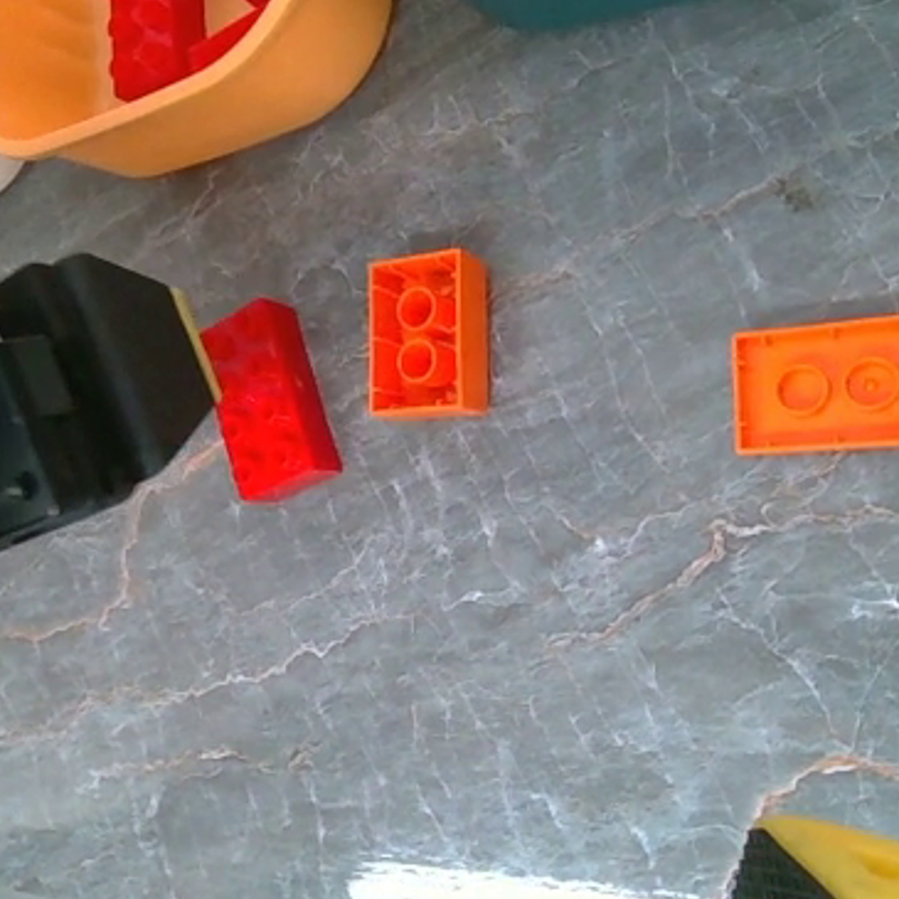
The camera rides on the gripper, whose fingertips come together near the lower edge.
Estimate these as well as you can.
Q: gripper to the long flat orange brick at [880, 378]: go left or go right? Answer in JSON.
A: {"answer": "right"}
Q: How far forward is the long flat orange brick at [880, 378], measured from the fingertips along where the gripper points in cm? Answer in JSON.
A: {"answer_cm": 15.6}
